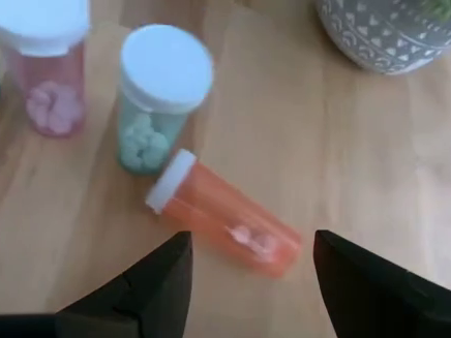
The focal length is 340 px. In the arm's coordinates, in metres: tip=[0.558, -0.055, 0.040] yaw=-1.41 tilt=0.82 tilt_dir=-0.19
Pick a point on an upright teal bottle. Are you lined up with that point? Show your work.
Upright teal bottle: at (152, 98)
Going straight down, the gripper lands at: (219, 263)
Error right in the image ~ -0.041 m
Error up in the image ~ 0.031 m
Image right, in the arm's axes = (cos(yaw), sin(yaw)) = (cos(-1.41), sin(-1.41)) = (0.160, -0.987)
Image up, in the arm's axes = (-sin(yaw), cos(yaw)) = (0.987, 0.160)
Move = error right * image right + error up * image up = -0.041 * (0.160, -0.987) + 0.031 * (0.987, 0.160) = (0.024, 0.045) m
Target = tip + move = (0.558, -0.055) + (0.024, 0.045) = (0.582, -0.010) m
Length of the move = sqrt(0.024**2 + 0.045**2) = 0.051 m
Lined up (within 0.02 m)? 0.051 >= 0.02, so no
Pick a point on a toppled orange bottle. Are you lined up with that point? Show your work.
Toppled orange bottle: at (226, 216)
Going straight down, the gripper lands at: (219, 263)
Error right in the image ~ -0.001 m
Error up in the image ~ 0.017 m
Image right, in the arm's axes = (cos(yaw), sin(yaw)) = (cos(-1.41), sin(-1.41)) = (0.160, -0.987)
Image up, in the arm's axes = (-sin(yaw), cos(yaw)) = (0.987, 0.160)
Move = error right * image right + error up * image up = -0.001 * (0.160, -0.987) + 0.017 * (0.987, 0.160) = (0.017, 0.004) m
Target = tip + move = (0.558, -0.055) + (0.017, 0.004) = (0.575, -0.051) m
Length of the move = sqrt(0.017**2 + 0.004**2) = 0.017 m
Lined up (within 0.02 m)? 0.017 < 0.02, so yes
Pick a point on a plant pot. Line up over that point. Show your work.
Plant pot: at (386, 30)
Going straight down, the gripper lands at: (219, 263)
Error right in the image ~ 0.076 m
Error up in the image ~ 0.119 m
Image right, in the arm's axes = (cos(yaw), sin(yaw)) = (cos(-1.41), sin(-1.41)) = (0.160, -0.987)
Image up, in the arm's axes = (-sin(yaw), cos(yaw)) = (0.987, 0.160)
Move = error right * image right + error up * image up = 0.076 * (0.160, -0.987) + 0.119 * (0.987, 0.160) = (0.130, -0.056) m
Target = tip + move = (0.558, -0.055) + (0.130, -0.056) = (0.688, -0.111) m
Length of the move = sqrt(0.130**2 + (-0.056)**2) = 0.142 m
Already lined up (within 0.02 m)? 0.142 >= 0.02, so no
